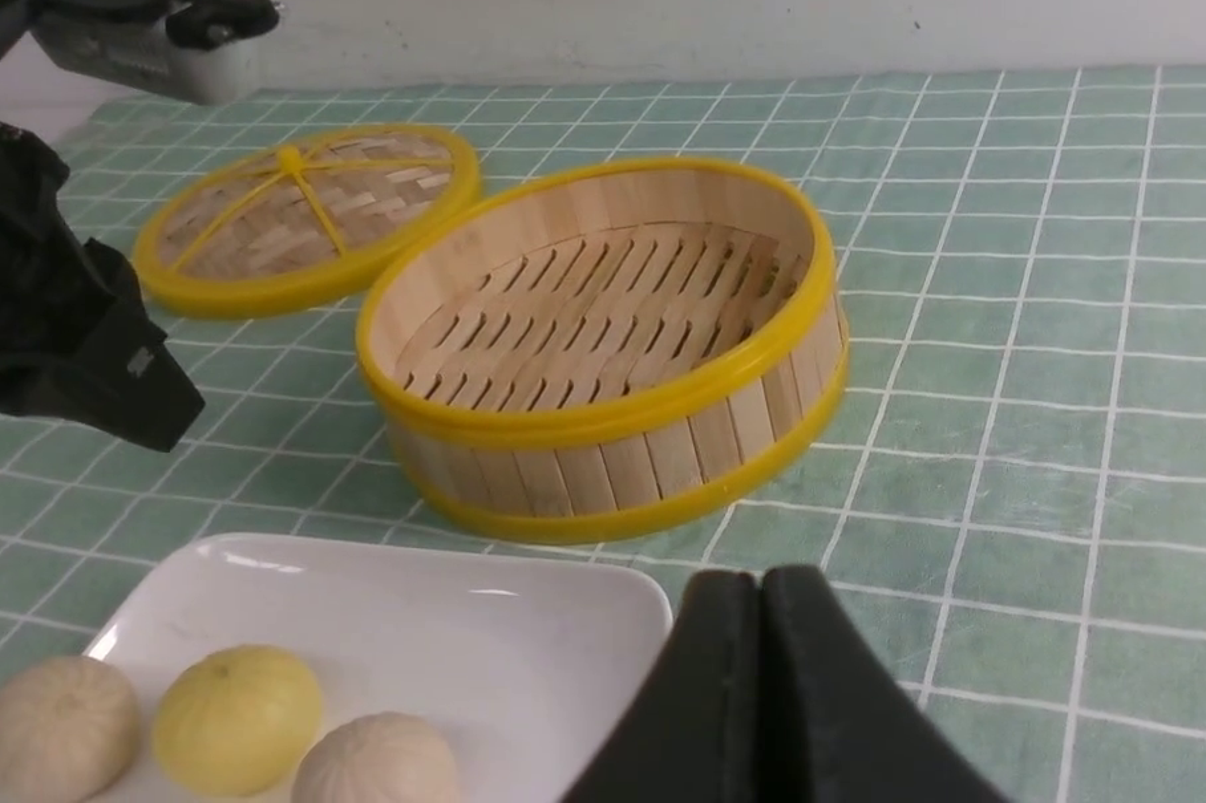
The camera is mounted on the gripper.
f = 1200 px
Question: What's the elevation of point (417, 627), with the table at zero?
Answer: approx. 20 mm

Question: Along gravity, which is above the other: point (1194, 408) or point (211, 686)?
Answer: point (211, 686)

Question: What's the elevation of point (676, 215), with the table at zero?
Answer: approx. 41 mm

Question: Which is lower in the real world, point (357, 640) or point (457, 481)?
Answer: point (357, 640)

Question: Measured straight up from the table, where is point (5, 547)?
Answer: approx. 0 mm

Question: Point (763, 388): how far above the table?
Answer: approx. 48 mm

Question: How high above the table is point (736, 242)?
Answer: approx. 35 mm

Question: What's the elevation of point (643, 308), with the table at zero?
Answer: approx. 34 mm

